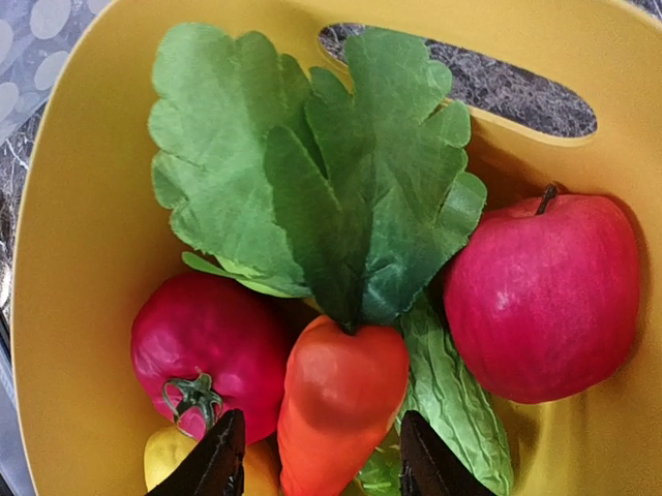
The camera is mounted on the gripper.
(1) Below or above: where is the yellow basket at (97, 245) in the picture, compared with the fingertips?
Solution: Above
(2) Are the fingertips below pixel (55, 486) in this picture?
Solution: No
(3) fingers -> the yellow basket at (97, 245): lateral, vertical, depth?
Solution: Left: 8.5 cm; up: 3.9 cm; forward: 4.2 cm
